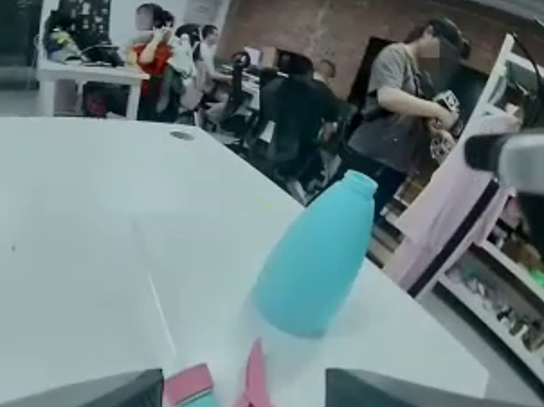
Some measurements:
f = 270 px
Side to side, the width of the bottle at 310,269 is about 0.065 m.
The range from the camera to the bottle at 310,269 is 0.207 m.
